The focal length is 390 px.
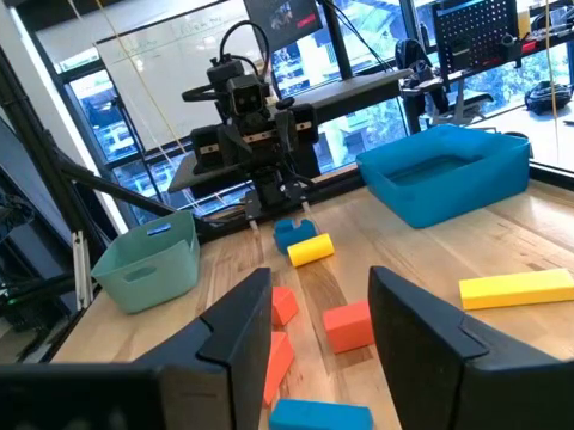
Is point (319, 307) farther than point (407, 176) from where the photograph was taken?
No

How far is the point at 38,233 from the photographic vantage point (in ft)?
8.829

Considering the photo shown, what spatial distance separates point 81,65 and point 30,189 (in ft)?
3.563

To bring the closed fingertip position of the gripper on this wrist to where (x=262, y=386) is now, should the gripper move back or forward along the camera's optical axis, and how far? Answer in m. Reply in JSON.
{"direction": "back", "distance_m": 0.020}

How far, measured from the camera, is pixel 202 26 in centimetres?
299.4

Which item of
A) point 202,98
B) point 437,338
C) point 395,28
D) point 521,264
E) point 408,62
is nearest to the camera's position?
point 437,338

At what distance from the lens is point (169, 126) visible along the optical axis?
3145 millimetres

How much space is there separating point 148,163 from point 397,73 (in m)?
2.613

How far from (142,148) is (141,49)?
30.66 inches

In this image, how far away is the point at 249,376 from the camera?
0.074m

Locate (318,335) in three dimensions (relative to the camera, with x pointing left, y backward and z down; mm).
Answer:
(-33, -395, 123)

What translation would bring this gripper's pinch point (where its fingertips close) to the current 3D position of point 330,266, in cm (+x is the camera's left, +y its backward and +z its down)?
(-4.7, -40.5, 5.0)

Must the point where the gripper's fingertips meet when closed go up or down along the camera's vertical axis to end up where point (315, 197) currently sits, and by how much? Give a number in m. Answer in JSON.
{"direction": "up", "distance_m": 0.053}

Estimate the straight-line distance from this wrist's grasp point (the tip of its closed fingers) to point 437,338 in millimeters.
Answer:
46

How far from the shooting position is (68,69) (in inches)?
121.80

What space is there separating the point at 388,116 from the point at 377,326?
3.432 metres

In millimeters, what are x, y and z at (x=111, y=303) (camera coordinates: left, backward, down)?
(290, -640, 148)

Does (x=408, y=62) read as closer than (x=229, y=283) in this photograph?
No

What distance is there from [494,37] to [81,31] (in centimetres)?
295.7

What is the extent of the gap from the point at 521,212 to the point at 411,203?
133 millimetres

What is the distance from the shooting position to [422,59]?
2897 mm

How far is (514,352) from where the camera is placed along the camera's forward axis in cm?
6.0

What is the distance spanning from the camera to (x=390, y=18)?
3.265 m

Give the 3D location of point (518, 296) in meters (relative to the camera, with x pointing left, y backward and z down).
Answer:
(-0.204, -0.338, 0.072)

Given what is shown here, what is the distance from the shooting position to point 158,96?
3120mm

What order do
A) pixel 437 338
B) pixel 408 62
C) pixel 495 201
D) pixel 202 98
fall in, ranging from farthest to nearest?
1. pixel 408 62
2. pixel 202 98
3. pixel 495 201
4. pixel 437 338

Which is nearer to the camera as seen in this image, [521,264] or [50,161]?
[521,264]
